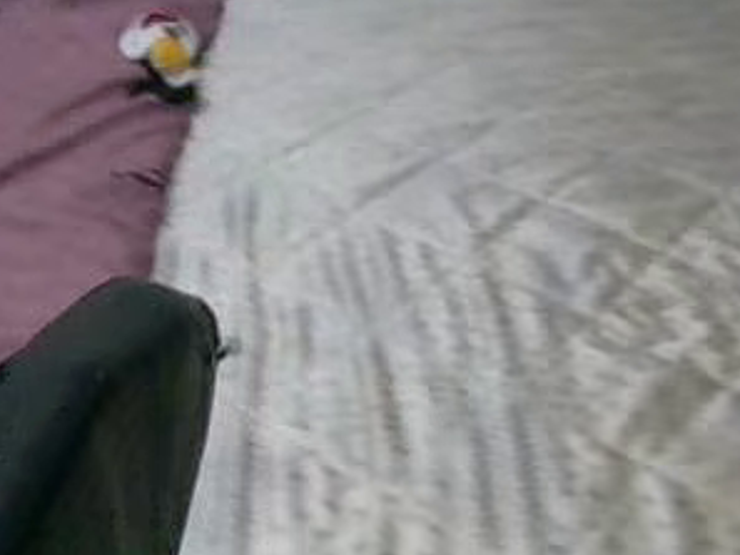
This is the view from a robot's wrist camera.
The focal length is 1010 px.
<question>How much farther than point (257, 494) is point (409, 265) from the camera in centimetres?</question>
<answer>around 15.0 cm</answer>
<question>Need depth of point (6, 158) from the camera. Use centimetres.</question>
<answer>around 71.8 cm</answer>
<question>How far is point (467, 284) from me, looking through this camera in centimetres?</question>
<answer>around 65.0 cm</answer>
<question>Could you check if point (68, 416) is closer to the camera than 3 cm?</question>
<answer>nope</answer>
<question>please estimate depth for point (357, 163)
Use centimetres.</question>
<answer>around 76.9 cm</answer>
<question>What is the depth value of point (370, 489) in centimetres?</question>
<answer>around 51.7 cm</answer>
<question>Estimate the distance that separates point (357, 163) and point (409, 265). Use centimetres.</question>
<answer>around 13.4 cm</answer>
